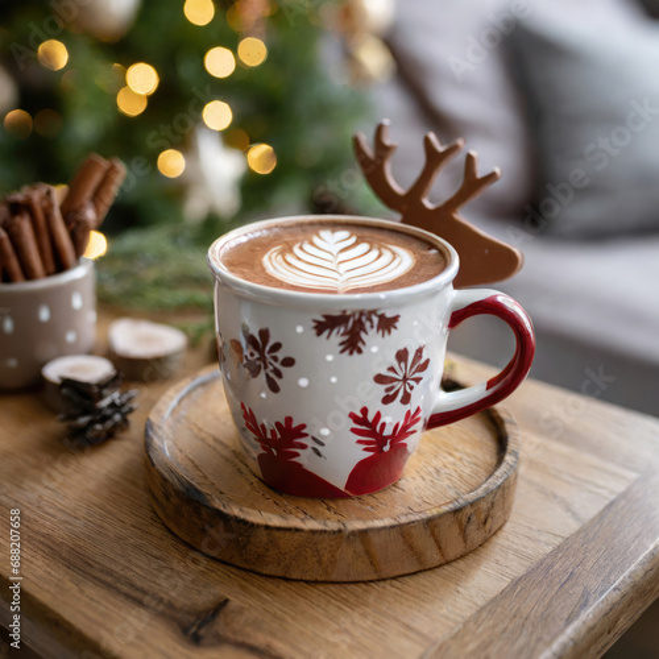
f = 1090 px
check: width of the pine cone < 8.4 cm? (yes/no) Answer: yes
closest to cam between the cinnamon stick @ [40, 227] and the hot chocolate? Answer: the hot chocolate
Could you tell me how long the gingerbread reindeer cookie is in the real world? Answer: around 8.8 cm
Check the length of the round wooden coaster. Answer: around 13.7 cm
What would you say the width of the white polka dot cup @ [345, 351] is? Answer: around 11.7 cm
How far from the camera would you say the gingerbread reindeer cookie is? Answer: around 46.6 cm
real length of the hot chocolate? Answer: around 9.1 cm
